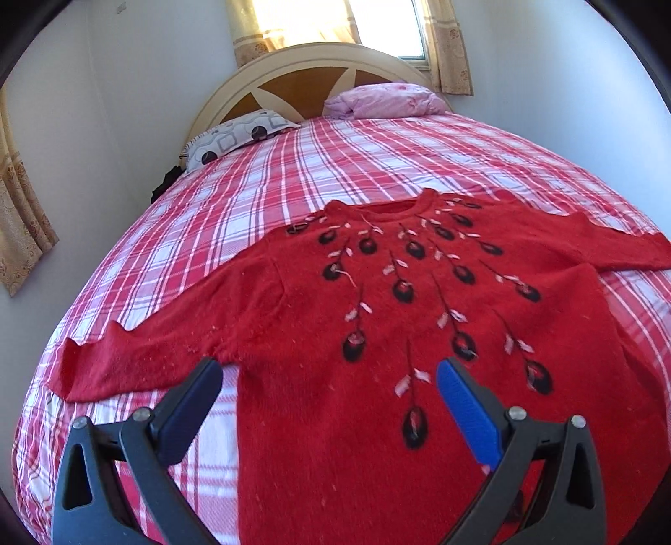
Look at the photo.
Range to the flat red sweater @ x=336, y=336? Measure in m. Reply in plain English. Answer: Measured from the camera, the flat red sweater @ x=336, y=336 is 0.207 meters away.
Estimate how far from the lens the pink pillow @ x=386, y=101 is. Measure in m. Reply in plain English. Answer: From the lens, the pink pillow @ x=386, y=101 is about 0.978 meters away.
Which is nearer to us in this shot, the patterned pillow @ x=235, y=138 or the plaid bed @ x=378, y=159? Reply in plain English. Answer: In the comparison between the patterned pillow @ x=235, y=138 and the plaid bed @ x=378, y=159, the closer to the camera is the plaid bed.
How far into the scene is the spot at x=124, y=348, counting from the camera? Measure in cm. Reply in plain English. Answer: Along the camera's viewing axis, the spot at x=124, y=348 is 22.0 centimeters out.
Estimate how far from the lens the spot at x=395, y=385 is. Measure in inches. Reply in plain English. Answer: In this image, the depth of the spot at x=395, y=385 is roughly 6.5 inches.
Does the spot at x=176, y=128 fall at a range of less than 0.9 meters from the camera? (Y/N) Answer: N
